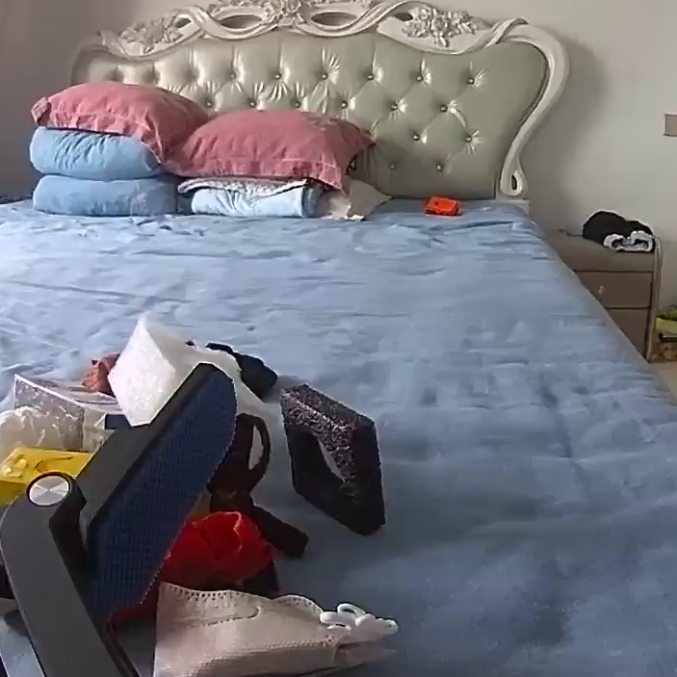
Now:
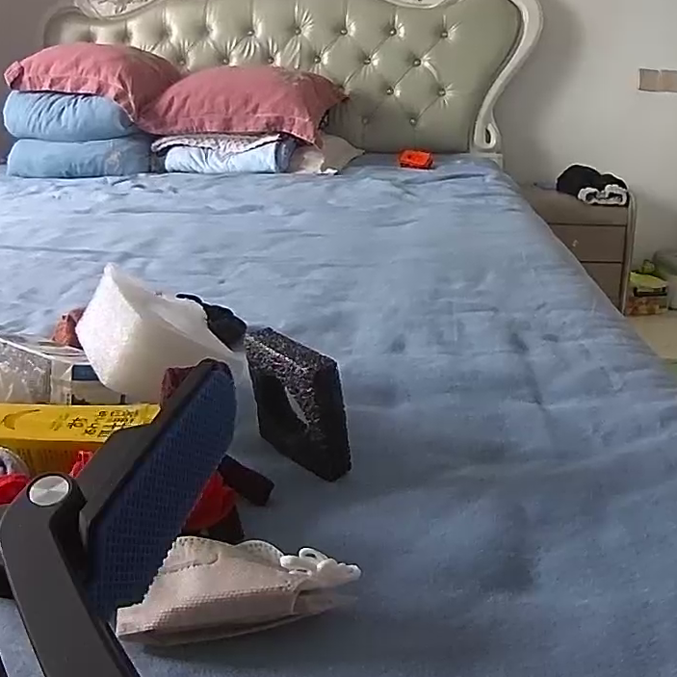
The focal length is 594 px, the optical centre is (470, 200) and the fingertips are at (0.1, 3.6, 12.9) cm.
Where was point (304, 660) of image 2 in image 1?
out of view
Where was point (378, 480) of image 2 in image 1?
[414, 534]
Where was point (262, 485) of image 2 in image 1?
[297, 539]
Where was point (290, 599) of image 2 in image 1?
[330, 653]
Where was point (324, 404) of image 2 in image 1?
[361, 462]
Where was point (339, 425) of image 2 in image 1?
[375, 481]
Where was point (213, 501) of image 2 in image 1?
[249, 552]
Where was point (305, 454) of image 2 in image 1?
[340, 508]
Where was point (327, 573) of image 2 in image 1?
[366, 628]
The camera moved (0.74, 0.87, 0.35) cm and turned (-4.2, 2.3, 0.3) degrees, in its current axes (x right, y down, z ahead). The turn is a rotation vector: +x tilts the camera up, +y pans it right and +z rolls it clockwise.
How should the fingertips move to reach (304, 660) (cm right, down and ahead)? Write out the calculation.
In image 1: out of view, so can't triangulate
Depth ≈ 15.5 cm
Right of the camera ≈ -5.8 cm
Down from the camera ≈ 16.1 cm
Offset = (right, down, depth) - fingertips = (-5.8, 16.1, 15.5) - (0.1, 3.6, 12.9) = (-5.9, 12.5, 2.6) cm
Between the fingers? no
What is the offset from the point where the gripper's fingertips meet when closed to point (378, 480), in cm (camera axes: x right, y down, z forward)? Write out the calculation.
In image 1: (414, 534)
Lens distortion: large, but it has little effect on this depth
Corrected for the turn = (414, 534) rotated by (4.2, -2.3, -0.3) degrees = (394, 481)
Disparity in x = 394 - 378 = 16 px
Pixels from centre = 394 - 470 = -76 px
Depth = (focal length · move right - pixels from centre · move ahead) / disparity = (594 · 0.74 - (-76) · 0.35) / 16 = (439.56 - (-26.6)) / 16 = 466.16 / 16 = 29.1 cm
Right of the camera ≈ -4.9 cm
Down from the camera ≈ 14.9 cm
Offset = (right, down, depth) - fingertips = (-4.9, 14.9, 29.1) - (0.1, 3.6, 12.9) = (-5.0, 11.3, 16.2) cm
Between the fingers? no
